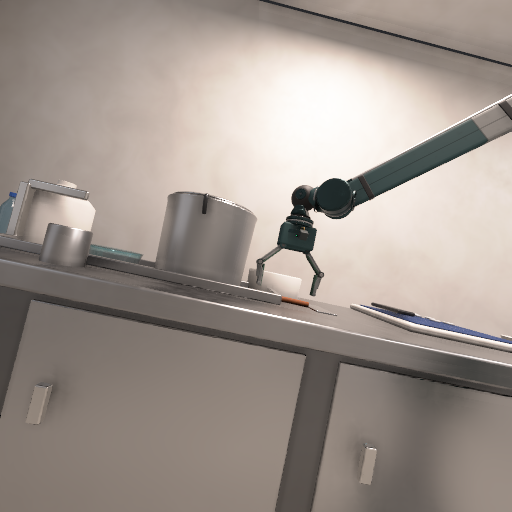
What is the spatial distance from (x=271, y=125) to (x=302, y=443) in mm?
1843

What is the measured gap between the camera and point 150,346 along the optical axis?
688mm

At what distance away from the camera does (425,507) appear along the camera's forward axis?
71.0cm

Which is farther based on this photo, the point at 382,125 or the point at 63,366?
the point at 382,125

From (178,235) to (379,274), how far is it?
4.908 feet

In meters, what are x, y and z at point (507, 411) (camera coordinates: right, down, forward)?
(0.763, 0.472, 0.735)

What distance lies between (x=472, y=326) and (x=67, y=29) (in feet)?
11.92

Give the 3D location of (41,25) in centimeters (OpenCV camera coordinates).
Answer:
(-152.0, -163.3, 171.7)

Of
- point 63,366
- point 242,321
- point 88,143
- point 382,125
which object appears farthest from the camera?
point 382,125

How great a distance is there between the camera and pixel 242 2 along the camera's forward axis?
1804mm

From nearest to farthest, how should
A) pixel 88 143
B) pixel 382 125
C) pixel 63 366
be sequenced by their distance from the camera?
pixel 63 366, pixel 88 143, pixel 382 125

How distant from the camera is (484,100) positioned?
73.74 inches

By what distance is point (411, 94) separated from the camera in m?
1.84

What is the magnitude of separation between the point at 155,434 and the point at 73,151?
6.152 ft

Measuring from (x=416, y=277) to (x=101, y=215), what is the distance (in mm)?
2297

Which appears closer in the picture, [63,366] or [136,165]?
[63,366]

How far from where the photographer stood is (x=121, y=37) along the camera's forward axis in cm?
174.4

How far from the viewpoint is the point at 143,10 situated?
1761 mm

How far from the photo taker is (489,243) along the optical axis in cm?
182.4

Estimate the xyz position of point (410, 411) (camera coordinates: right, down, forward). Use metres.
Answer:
(0.459, 0.462, 0.720)

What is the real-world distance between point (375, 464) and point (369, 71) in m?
2.35

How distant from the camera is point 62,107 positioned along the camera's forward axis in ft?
5.58

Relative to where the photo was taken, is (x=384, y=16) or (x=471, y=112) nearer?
(x=384, y=16)
